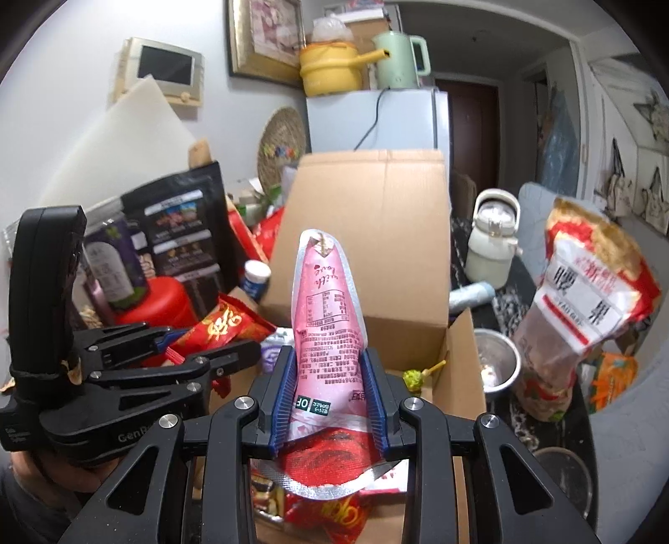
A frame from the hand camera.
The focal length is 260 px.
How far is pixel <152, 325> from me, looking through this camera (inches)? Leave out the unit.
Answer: 8.7
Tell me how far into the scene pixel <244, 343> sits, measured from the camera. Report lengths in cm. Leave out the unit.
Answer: 15.5
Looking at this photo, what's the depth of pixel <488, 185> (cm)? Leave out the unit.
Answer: 293.3
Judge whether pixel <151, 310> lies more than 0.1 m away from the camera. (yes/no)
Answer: Yes.
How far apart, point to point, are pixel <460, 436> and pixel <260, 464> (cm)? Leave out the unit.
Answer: 8.2
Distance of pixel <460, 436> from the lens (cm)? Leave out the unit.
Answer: 6.5
